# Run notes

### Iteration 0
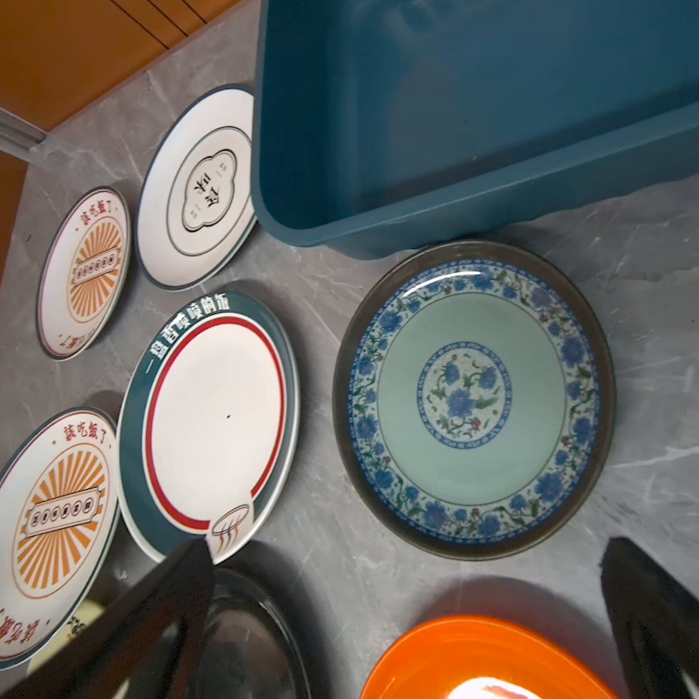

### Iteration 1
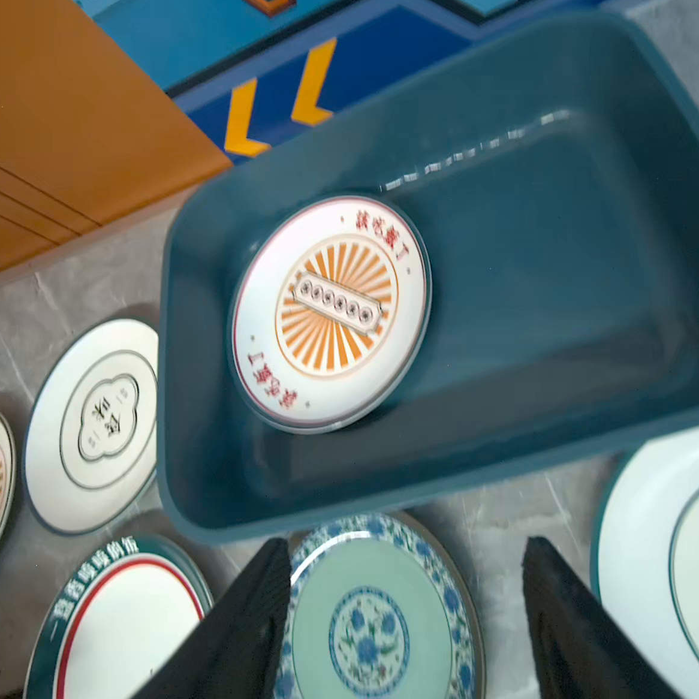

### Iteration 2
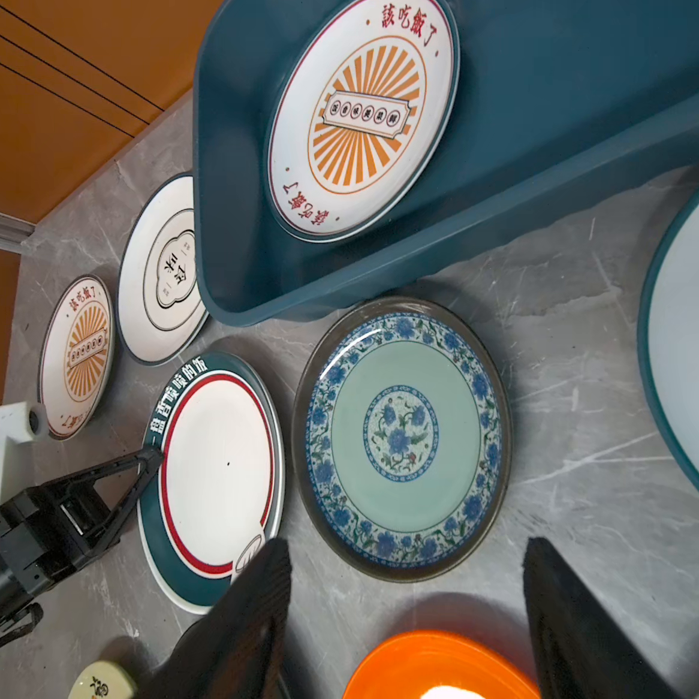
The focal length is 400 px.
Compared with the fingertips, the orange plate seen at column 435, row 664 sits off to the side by 1.7cm to the right.
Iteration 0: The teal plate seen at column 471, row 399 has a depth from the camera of 21.9cm.
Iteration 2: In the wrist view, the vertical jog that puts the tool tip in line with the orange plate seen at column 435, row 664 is 15.0cm down.
